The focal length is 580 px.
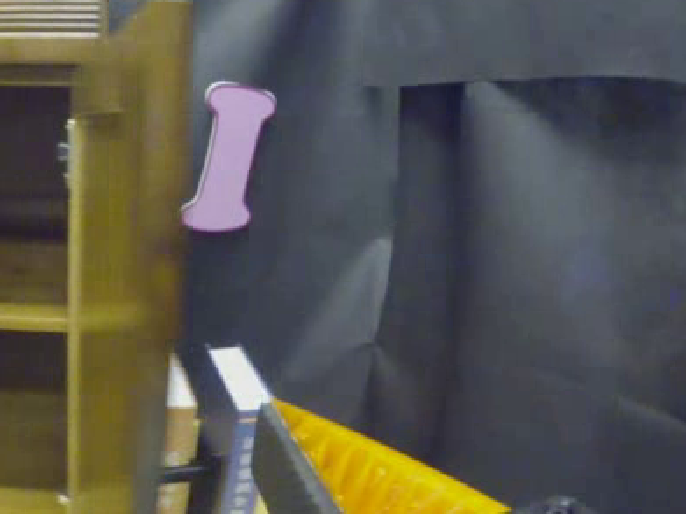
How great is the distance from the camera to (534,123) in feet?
2.44

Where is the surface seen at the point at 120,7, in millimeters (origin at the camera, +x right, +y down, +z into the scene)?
(-357, -494, 822)

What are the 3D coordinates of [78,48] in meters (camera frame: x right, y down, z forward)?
(-0.182, -0.172, 0.342)

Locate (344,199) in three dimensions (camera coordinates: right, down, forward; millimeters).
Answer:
(5, -129, 1125)

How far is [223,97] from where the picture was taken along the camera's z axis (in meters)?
0.95

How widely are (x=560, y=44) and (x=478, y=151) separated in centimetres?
23.7

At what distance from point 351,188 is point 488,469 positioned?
25.71 inches

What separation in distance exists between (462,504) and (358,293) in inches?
42.23

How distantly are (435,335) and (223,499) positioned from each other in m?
0.56

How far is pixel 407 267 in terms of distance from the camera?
1.09 metres

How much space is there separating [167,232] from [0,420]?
0.68m

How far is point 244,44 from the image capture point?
949 mm

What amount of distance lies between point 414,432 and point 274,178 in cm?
61.1

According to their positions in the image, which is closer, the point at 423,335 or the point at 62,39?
the point at 62,39

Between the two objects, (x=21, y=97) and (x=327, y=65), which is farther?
(x=327, y=65)

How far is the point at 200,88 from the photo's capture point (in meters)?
0.93

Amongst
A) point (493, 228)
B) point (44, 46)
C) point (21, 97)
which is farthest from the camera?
point (493, 228)

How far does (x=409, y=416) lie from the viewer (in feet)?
3.43

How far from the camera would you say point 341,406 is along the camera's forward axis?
1217 millimetres

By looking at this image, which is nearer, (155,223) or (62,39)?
(155,223)

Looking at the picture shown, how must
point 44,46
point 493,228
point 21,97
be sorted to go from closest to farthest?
point 44,46
point 21,97
point 493,228

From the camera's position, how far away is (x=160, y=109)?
0.453ft

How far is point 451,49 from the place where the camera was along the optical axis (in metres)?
0.86
